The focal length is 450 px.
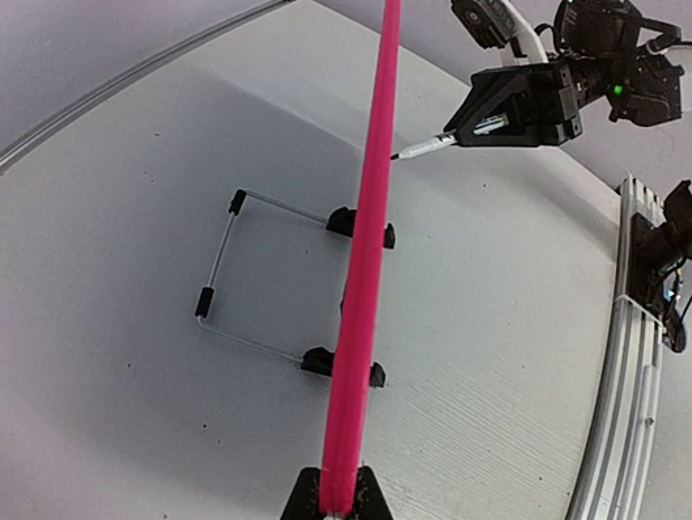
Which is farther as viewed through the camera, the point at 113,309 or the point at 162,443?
the point at 113,309

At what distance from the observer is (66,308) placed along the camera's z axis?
345mm

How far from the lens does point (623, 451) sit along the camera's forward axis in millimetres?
411

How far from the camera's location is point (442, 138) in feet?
1.076

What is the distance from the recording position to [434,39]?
0.727 m

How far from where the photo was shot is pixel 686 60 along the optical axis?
311 millimetres

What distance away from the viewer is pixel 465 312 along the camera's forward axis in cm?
46.3

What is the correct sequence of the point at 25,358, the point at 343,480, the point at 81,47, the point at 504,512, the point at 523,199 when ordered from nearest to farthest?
the point at 343,480 → the point at 25,358 → the point at 504,512 → the point at 81,47 → the point at 523,199

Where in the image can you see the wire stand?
(204, 301)

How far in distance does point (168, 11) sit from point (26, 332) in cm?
47.7

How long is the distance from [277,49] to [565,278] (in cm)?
53.5

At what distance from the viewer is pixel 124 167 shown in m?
0.442

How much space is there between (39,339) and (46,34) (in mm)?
342

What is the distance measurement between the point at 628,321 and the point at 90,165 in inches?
27.50

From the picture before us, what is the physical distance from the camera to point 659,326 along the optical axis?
534mm

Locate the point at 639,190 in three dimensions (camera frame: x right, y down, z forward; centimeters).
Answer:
(53.9, -12.6, 69.2)

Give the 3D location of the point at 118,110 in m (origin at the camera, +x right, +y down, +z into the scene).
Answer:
(-0.282, -0.184, 0.482)

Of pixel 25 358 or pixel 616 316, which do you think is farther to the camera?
pixel 616 316
